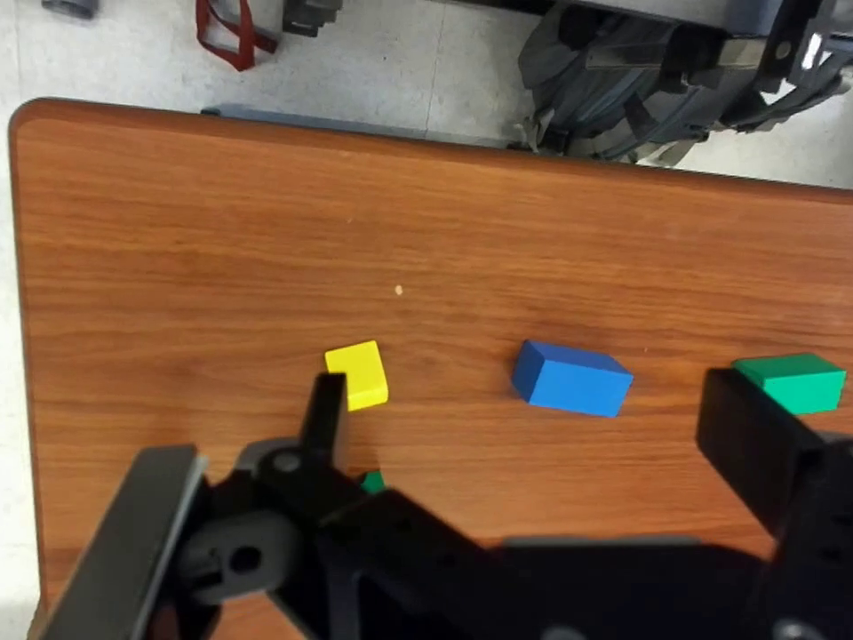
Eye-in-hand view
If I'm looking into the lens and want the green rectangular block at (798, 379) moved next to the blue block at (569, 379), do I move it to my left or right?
Right.
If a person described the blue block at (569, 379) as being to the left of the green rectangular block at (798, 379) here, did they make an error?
No.
